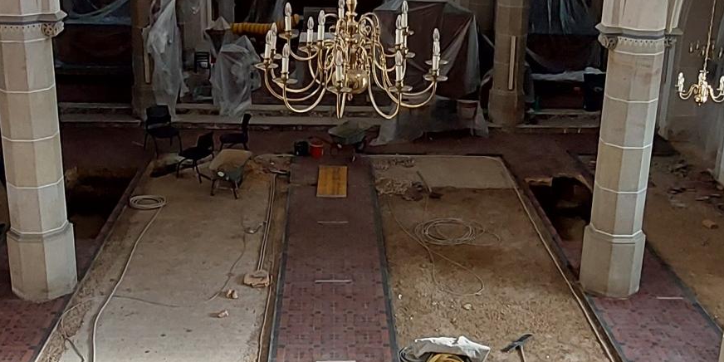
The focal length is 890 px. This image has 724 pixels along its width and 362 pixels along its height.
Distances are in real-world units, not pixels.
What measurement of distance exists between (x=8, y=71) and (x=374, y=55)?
4.25 meters

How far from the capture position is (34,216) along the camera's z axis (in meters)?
10.5

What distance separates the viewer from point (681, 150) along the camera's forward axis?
17.1m

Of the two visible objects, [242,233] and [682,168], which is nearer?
[242,233]

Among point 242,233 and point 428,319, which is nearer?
point 428,319

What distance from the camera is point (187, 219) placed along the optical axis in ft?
43.3

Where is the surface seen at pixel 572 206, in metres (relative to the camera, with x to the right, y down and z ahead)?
(3.44, 0.41, 14.54)

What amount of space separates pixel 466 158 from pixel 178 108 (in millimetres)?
6253

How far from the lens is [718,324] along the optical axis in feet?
34.7

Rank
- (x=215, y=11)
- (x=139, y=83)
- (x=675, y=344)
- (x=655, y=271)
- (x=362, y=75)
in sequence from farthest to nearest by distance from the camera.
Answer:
(x=215, y=11) > (x=139, y=83) > (x=655, y=271) > (x=675, y=344) > (x=362, y=75)

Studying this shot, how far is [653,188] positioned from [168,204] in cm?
802

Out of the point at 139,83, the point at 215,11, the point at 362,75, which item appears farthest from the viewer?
the point at 215,11

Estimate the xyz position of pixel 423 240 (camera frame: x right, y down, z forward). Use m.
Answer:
(0.89, 0.84, 12.78)

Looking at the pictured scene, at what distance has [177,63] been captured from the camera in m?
18.2

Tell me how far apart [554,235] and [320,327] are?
4252mm

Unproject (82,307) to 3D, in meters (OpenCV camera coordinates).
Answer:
(-3.30, 1.49, 10.64)

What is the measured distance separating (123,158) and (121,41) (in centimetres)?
614

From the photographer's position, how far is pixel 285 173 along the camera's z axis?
15.3 m

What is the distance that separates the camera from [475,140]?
686 inches

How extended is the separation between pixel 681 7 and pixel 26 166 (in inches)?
306

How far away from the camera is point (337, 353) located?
9691 mm

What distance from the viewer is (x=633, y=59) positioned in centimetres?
1007

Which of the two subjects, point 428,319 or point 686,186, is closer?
point 428,319
